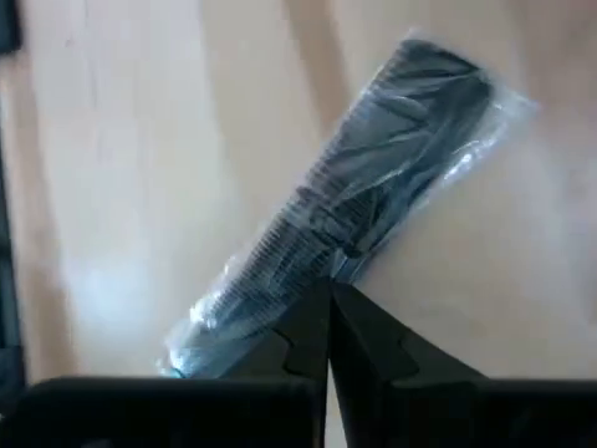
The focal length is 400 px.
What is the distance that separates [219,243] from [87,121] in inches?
2.81

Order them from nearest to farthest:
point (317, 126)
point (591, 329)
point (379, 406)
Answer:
point (379, 406) → point (591, 329) → point (317, 126)

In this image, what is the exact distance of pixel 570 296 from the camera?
0.304 ft

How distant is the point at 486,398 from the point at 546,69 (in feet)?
0.299

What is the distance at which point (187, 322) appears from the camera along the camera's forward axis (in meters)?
0.126

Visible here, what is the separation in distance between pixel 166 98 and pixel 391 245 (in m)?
0.088

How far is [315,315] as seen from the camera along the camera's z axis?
81 mm

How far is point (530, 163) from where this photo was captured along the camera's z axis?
9.7cm

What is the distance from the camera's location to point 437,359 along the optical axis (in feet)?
0.211

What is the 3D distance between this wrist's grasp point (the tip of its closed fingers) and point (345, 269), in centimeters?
0.8

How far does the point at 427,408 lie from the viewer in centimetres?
4.7

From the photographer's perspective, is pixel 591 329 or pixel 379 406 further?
pixel 591 329

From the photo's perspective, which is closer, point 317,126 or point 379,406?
point 379,406

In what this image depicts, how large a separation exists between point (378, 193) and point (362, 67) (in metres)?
0.036

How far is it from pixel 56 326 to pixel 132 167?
0.066 meters

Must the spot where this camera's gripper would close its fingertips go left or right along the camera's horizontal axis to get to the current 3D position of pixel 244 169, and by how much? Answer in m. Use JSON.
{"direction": "left", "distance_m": 0.025}

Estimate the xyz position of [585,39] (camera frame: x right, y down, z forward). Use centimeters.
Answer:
(6.7, -4.3, 9.5)

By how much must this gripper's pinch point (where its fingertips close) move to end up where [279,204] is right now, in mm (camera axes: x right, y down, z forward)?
(-14, -25, 9)

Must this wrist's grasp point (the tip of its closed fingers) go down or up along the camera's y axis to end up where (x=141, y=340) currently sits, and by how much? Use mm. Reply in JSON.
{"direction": "down", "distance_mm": 20}

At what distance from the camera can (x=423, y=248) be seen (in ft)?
0.342

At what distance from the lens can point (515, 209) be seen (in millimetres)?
98

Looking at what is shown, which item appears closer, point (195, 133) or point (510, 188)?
point (510, 188)

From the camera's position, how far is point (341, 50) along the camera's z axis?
114 millimetres

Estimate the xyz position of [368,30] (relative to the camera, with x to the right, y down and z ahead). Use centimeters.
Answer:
(1.9, -5.4, 11.2)

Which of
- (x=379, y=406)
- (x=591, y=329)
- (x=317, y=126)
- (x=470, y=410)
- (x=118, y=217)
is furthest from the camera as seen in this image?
(x=118, y=217)

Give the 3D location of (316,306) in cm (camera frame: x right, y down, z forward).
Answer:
(0.4, 1.8, 8.6)

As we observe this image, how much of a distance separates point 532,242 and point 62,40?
0.173m
